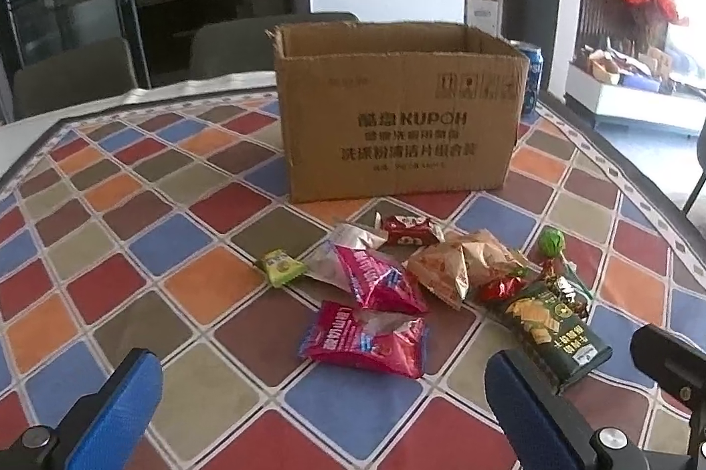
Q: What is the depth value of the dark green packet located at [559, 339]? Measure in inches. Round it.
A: 9 in
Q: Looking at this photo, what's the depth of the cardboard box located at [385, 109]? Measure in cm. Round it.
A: 35 cm
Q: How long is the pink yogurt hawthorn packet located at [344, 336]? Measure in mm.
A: 78 mm
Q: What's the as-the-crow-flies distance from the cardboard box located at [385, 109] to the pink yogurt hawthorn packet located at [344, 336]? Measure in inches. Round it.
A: 8 in
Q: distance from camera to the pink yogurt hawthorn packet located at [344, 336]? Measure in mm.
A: 263 mm
